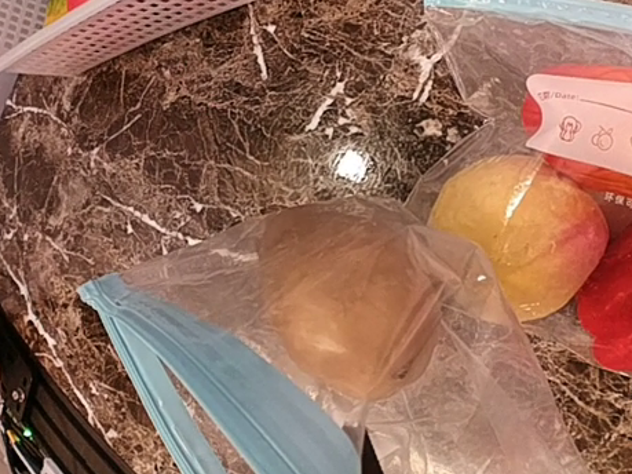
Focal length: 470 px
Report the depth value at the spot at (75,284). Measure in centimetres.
37.9
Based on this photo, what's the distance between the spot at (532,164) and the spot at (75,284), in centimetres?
37.0
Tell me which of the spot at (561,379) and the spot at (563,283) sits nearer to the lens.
spot at (563,283)
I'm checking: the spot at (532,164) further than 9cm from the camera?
yes
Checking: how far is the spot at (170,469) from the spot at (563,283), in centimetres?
30.0
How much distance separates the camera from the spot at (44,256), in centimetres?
40.4
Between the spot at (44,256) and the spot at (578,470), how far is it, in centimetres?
45.9
